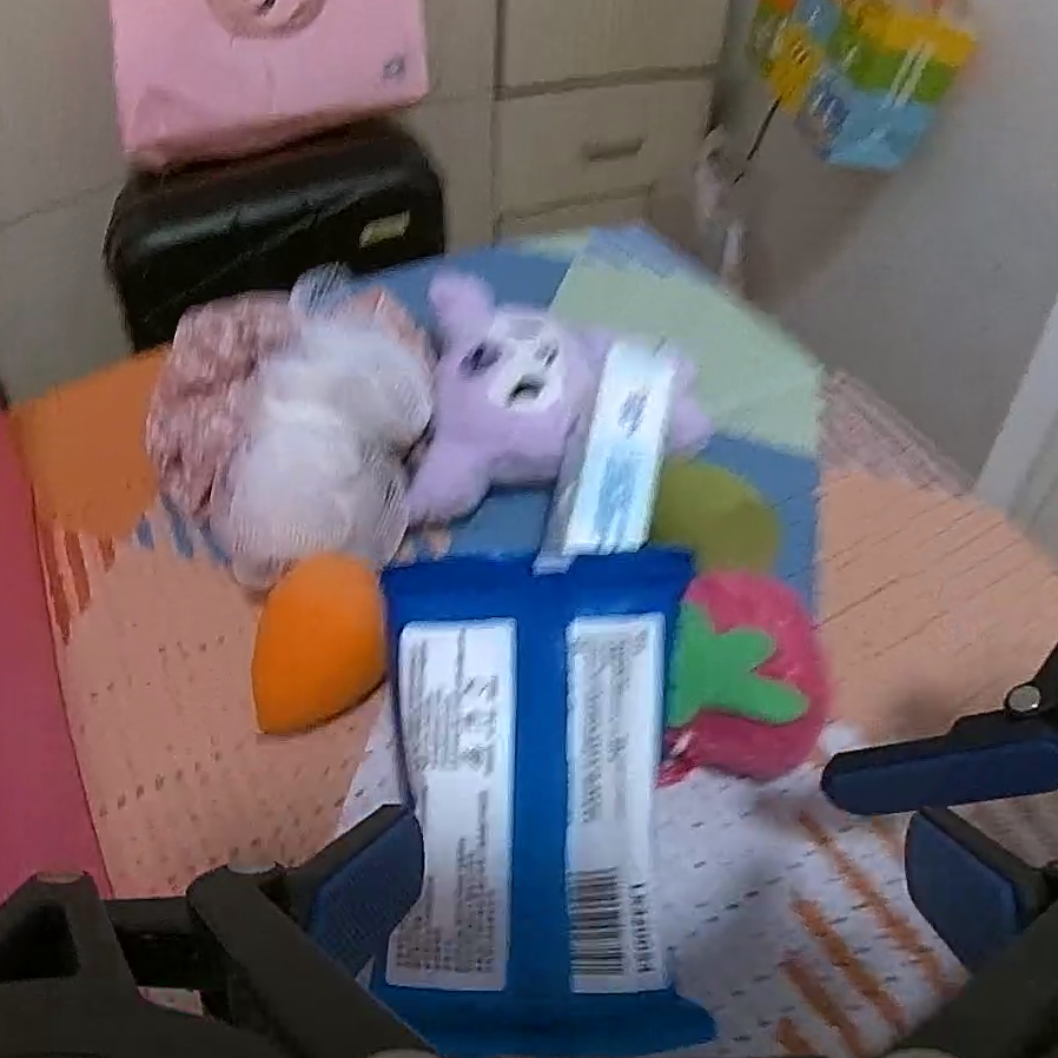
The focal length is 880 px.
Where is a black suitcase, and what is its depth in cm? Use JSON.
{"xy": [282, 217], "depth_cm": 72.1}
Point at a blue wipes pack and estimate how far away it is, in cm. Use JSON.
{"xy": [529, 794], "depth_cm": 19.9}
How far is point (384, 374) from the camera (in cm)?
24.4
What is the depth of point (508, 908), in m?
0.187
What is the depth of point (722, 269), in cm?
117.2
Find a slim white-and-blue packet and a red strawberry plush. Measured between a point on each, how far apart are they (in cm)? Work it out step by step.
Slim white-and-blue packet: at (617, 458), depth: about 24.8 cm
Red strawberry plush: at (747, 676), depth: about 22.6 cm
Gap across the image: about 6.9 cm
Depth gap = 24.8 - 22.6 = 2.2 cm
Total distance = sqrt(gap across the image^2 + depth gap^2) = sqrt(6.9^2 + 2.2^2) = 7.2 cm
